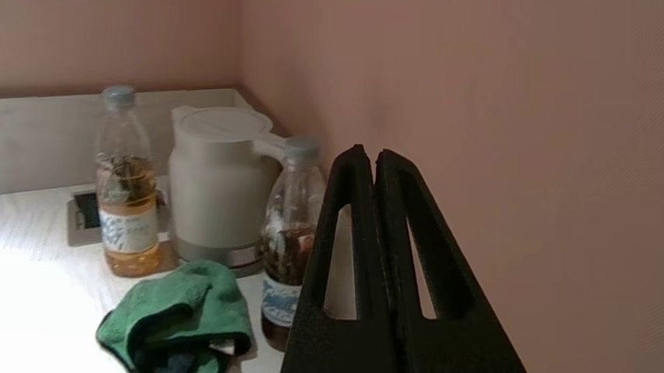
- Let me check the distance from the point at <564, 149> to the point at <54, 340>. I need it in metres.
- approx. 0.513 m
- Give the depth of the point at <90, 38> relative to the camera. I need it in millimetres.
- approx. 716 mm
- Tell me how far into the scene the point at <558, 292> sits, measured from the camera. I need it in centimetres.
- approx. 30.8 cm
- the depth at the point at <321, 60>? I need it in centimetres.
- approx. 54.6 cm
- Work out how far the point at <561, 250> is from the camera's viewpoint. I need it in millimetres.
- approx. 302 mm
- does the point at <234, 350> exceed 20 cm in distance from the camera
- yes
